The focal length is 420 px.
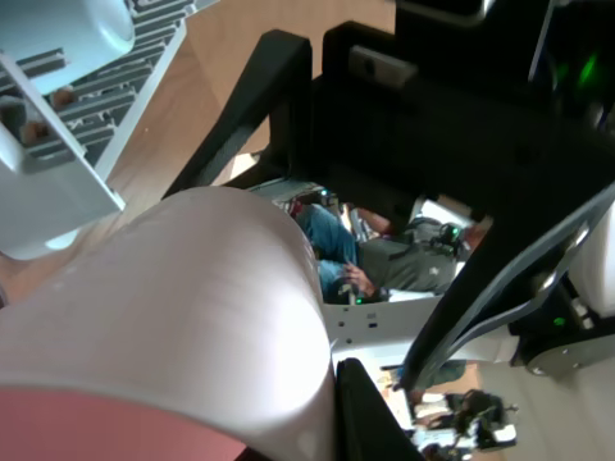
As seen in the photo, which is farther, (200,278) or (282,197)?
(282,197)

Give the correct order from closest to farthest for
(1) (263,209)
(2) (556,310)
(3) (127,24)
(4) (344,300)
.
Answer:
(1) (263,209) < (3) (127,24) < (2) (556,310) < (4) (344,300)

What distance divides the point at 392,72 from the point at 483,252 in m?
0.08

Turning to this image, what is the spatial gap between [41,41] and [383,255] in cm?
177.9

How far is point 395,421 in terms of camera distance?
0.209ft

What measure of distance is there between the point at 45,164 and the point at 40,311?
23.9 cm

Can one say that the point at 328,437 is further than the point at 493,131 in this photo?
No

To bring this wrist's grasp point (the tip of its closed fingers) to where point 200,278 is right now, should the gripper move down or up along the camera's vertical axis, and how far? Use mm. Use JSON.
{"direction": "up", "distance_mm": 25}

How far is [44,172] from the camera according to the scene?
0.26 meters

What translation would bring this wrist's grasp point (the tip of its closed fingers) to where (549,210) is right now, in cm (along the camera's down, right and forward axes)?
(-3.9, 5.7, 0.6)

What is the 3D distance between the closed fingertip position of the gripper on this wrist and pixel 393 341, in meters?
0.30

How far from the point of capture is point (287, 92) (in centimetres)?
15.1

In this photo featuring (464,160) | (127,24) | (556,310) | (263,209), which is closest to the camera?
(263,209)

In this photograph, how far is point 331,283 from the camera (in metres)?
1.85

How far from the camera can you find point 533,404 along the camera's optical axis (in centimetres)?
392.5

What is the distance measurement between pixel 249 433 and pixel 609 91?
0.22 m

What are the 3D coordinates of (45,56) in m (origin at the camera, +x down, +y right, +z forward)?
(-0.111, -0.168, 0.273)

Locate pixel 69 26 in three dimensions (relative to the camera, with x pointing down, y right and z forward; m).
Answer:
(-0.139, -0.161, 0.288)

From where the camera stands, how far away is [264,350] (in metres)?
0.07

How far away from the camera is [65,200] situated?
0.906 feet

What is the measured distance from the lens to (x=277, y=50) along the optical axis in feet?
0.48

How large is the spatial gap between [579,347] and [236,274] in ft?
1.22

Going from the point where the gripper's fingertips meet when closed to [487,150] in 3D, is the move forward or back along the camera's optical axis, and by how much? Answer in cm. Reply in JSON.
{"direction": "forward", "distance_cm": 3.9}

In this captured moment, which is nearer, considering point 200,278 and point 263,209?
point 200,278

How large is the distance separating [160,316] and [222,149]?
3.32 inches

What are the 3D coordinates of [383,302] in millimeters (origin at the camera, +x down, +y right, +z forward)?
(70, 75, 404)

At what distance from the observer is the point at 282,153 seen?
17.4cm
